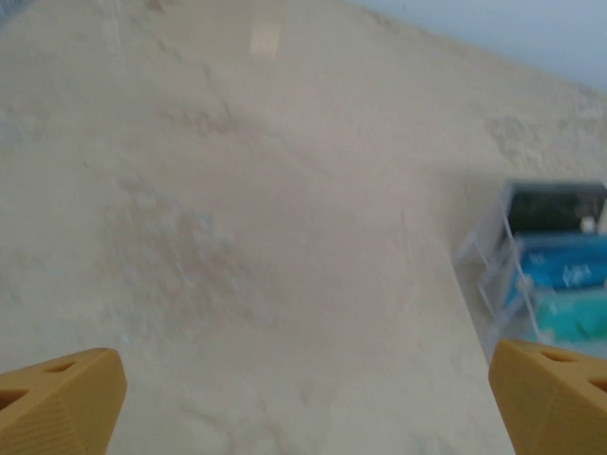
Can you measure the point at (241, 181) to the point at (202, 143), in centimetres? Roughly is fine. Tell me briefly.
Straight-line distance, the point at (241, 181) to the point at (202, 143): 5 centimetres.
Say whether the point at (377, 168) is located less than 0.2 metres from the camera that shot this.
No
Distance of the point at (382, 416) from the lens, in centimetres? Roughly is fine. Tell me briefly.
The point at (382, 416) is at a depth of 22 centimetres.
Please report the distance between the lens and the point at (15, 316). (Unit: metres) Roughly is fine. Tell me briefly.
The point at (15, 316) lies at roughly 0.21 metres from the camera.
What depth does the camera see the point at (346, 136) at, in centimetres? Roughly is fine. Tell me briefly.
From the lens, the point at (346, 136) is about 33 centimetres away.
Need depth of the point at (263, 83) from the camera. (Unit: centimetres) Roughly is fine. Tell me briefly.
Measured from the camera, the point at (263, 83) is 34 centimetres away.
